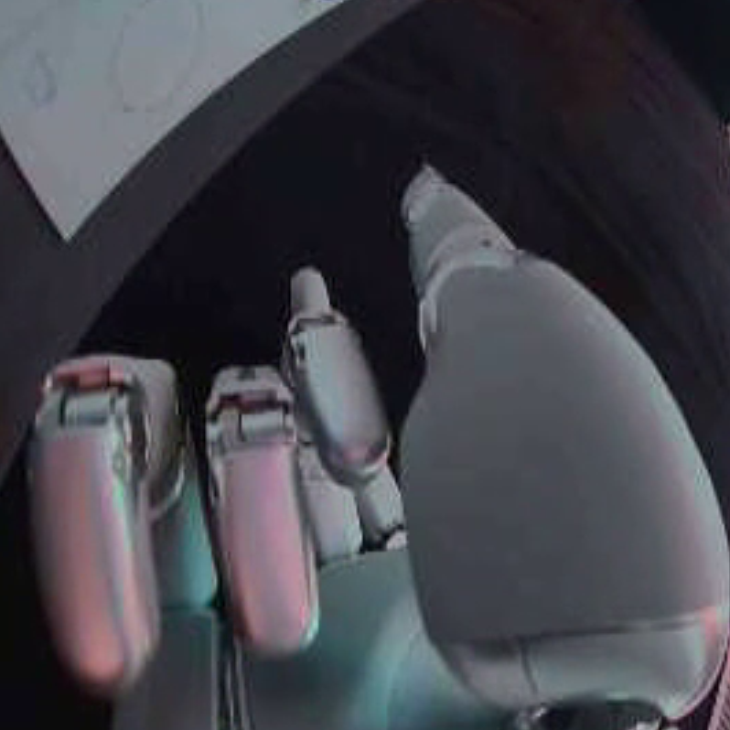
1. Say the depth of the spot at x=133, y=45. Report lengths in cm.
14.8 cm
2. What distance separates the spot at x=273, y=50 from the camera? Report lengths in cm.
26.4 cm
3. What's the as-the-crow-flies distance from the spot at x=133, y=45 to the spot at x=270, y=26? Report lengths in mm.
125 mm
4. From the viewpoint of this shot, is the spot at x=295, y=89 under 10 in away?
nope
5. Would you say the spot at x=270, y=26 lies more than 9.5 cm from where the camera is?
yep
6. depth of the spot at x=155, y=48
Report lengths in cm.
16.2 cm
